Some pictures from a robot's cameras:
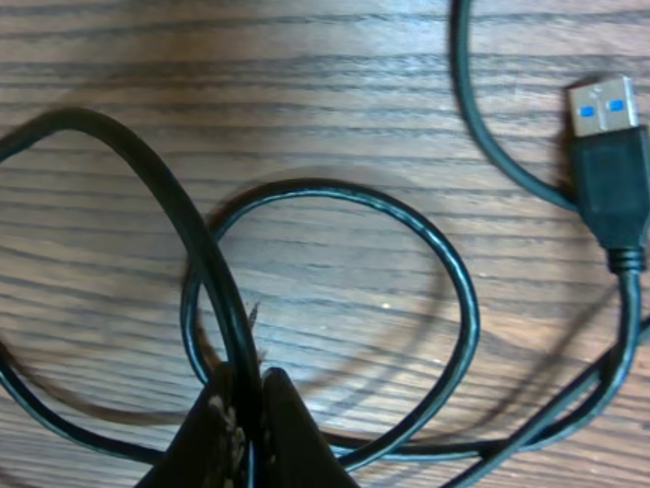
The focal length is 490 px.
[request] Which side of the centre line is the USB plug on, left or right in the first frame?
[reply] Right
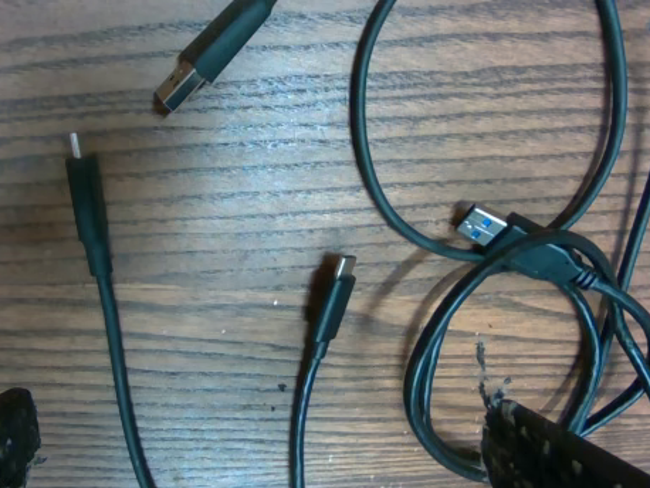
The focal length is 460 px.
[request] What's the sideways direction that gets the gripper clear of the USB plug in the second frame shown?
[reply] Right
